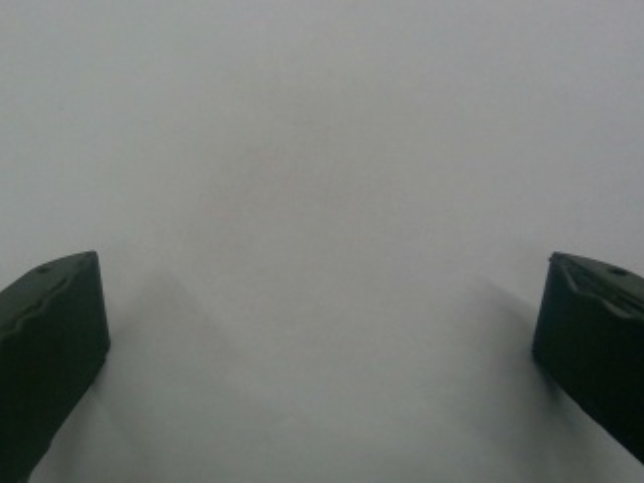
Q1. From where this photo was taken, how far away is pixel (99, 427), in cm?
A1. About 7.8 cm from the camera.

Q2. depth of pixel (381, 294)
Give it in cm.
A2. The depth is 10.3 cm.

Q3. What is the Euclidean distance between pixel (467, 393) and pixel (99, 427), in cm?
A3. 7.4 cm or so.

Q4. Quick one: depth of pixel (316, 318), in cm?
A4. Roughly 10.0 cm.

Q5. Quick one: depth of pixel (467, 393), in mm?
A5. Approximately 95 mm.

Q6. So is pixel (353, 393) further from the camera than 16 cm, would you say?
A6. No

